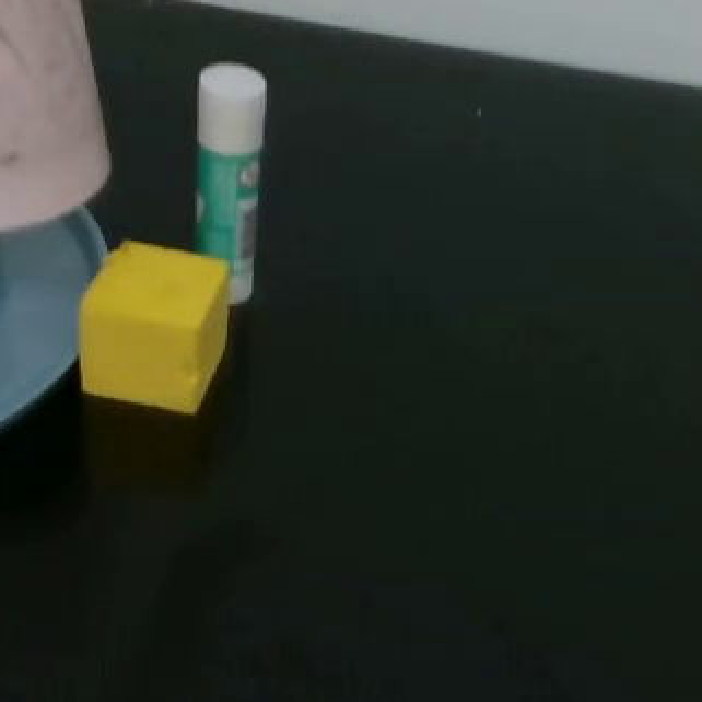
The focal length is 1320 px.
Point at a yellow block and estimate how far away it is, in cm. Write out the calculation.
Pixel: (154, 316)
Opposite edges: (137, 404), (168, 249)
Apparent size = √((168 - 137)² + (404 - 249)²) = 158 px
Physical size ≈ 4.5 cm
Distance from the camera = focal length × physical size / apparent size = 1320 × 4.5 / 158 = 37.6 cm
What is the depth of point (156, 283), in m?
0.37
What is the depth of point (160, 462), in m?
0.36
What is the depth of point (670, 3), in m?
0.56
